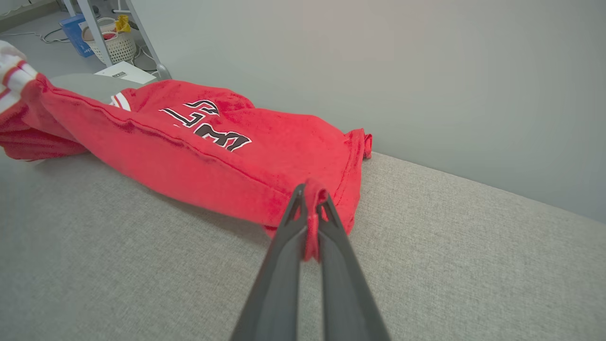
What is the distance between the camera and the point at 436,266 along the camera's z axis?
199 mm

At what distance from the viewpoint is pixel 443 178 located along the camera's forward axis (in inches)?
10.77

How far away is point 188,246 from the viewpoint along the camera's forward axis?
8.25 inches

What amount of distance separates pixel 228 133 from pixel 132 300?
0.647 ft

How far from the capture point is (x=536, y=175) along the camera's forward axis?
369 millimetres

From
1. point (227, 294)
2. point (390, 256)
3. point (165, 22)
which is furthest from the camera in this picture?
point (165, 22)

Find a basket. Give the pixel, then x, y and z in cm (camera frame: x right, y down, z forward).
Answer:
(114,44), at (-101.3, -67.8, 121.9)

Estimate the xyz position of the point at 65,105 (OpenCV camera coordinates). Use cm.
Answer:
(-25.4, -6.9, 24.0)

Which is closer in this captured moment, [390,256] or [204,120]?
[390,256]

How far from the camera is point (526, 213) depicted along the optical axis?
0.24 m

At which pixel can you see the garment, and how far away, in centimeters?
[189, 161], 19.4 centimeters

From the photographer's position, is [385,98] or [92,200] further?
[385,98]

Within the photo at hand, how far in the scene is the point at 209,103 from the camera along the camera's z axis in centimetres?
34.1

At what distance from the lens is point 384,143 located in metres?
0.48

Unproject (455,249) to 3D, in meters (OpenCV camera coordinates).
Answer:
(0.142, 0.073, 0.210)

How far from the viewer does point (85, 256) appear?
0.672ft

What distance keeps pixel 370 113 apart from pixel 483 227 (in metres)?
0.28

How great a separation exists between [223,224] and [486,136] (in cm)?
41.6

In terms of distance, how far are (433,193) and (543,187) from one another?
0.936 feet
